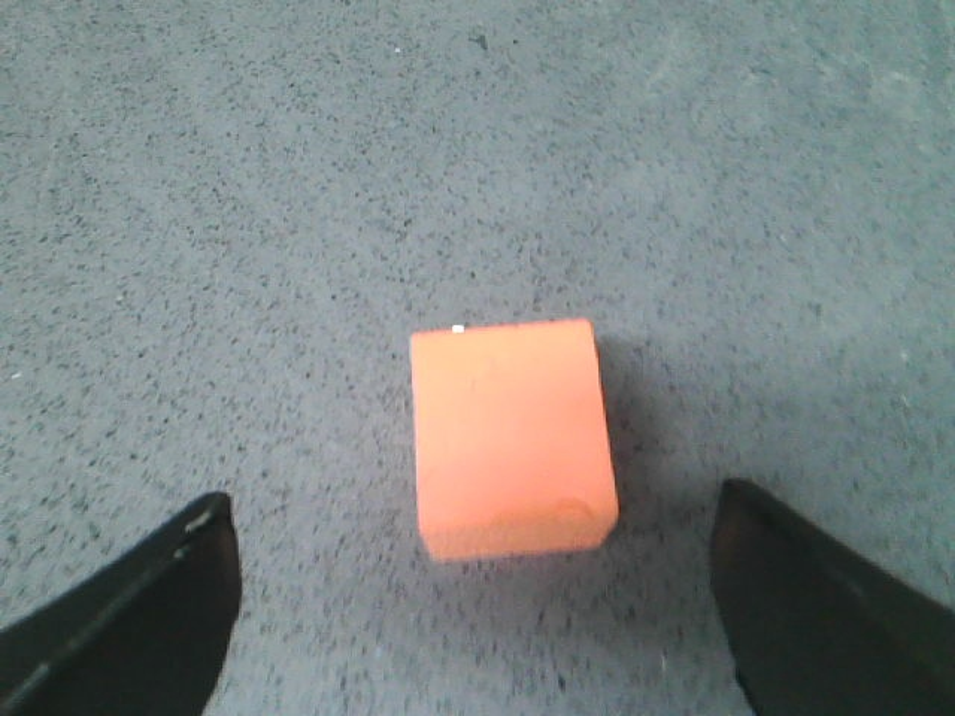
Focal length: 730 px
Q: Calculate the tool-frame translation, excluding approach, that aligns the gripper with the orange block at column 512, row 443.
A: 0.8 cm right, 3.6 cm down
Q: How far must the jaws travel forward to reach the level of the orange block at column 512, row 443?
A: roughly 9.9 cm
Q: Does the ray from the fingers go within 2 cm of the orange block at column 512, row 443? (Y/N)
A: N
